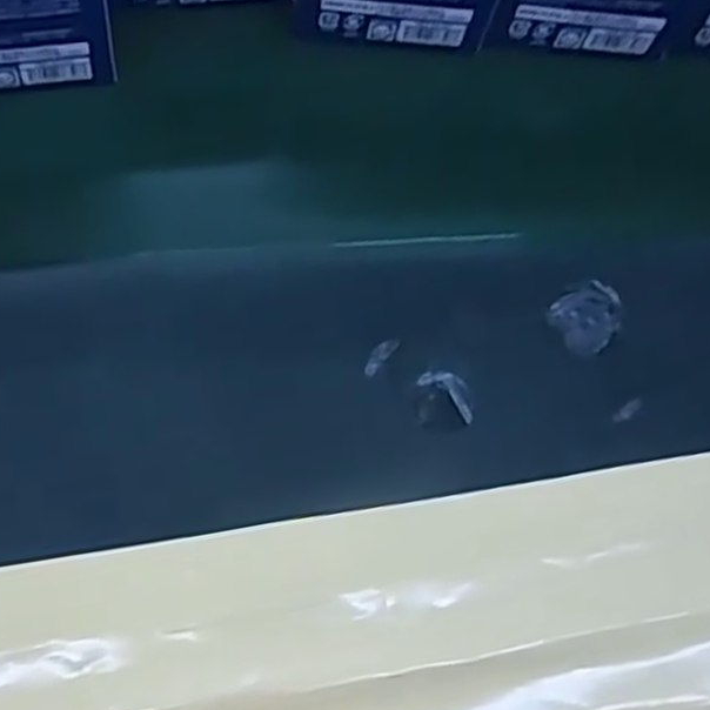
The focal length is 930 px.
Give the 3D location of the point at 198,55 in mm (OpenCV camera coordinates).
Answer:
(-74, -137, 428)

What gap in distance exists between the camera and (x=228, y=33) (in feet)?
1.385

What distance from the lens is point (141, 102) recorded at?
43.5cm

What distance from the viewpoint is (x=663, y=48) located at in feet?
1.402

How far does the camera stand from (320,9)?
1.284 feet

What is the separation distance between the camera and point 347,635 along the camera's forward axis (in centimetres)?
31.1

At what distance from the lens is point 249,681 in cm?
30.0

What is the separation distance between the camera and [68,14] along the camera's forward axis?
34.4 cm

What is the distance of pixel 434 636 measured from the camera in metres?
0.315

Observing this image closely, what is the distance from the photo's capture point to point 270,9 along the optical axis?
1.366 feet

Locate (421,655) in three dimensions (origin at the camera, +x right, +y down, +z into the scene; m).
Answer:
(0.021, 0.101, 0.311)
